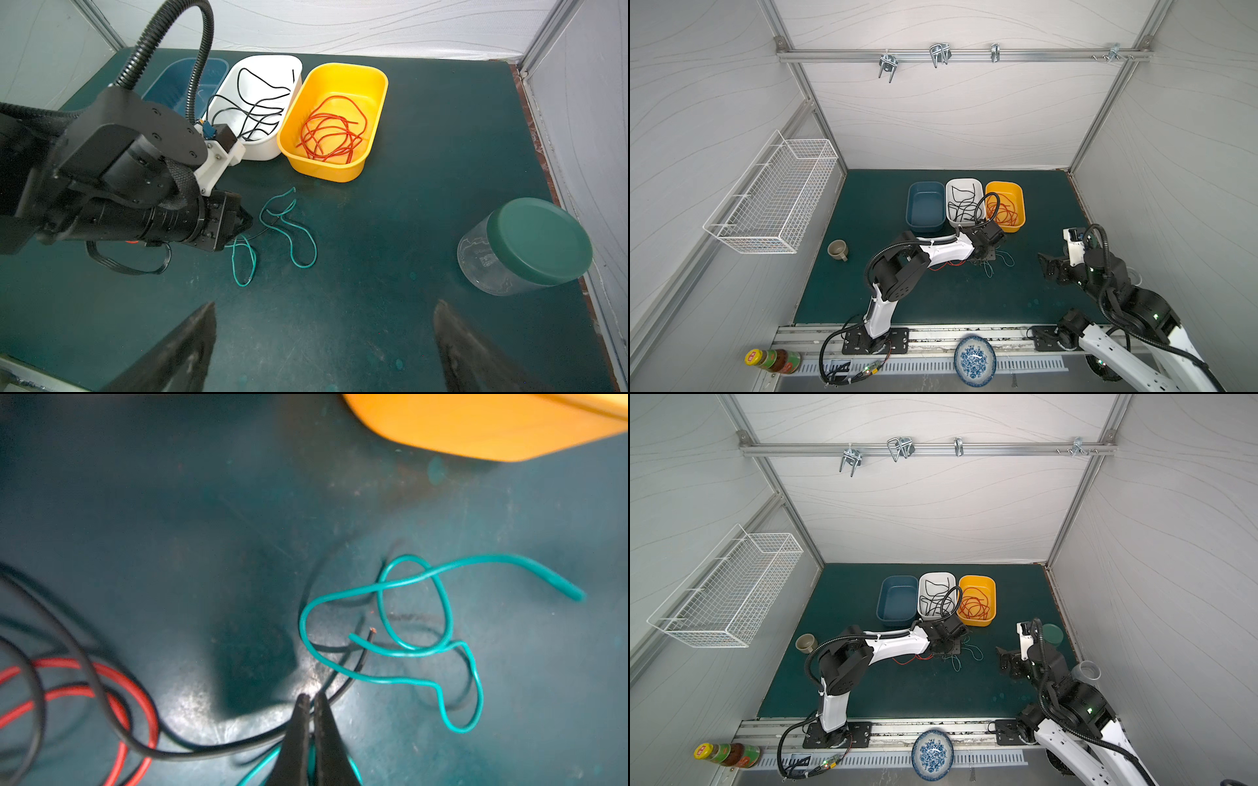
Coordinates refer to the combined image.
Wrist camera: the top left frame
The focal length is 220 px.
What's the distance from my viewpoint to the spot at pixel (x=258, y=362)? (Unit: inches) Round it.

11

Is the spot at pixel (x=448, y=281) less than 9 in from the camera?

No.

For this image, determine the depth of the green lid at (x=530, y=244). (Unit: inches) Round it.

8

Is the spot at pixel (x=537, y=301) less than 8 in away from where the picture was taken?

No.

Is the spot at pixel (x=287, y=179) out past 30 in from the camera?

No.

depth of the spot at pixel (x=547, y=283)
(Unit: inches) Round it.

8

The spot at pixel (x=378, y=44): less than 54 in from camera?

Yes.

